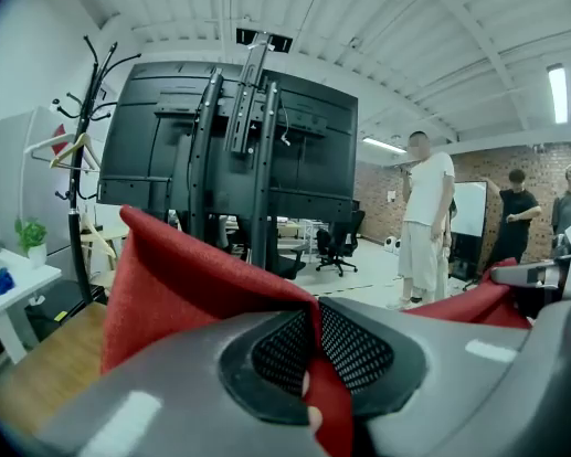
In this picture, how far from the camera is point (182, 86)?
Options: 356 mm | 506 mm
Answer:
506 mm
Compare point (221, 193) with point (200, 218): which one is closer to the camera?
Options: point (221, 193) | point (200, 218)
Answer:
point (200, 218)
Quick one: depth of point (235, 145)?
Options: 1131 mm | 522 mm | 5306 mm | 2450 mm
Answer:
522 mm
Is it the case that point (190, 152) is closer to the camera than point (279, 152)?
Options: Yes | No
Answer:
Yes
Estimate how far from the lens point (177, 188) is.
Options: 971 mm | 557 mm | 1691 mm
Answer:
557 mm
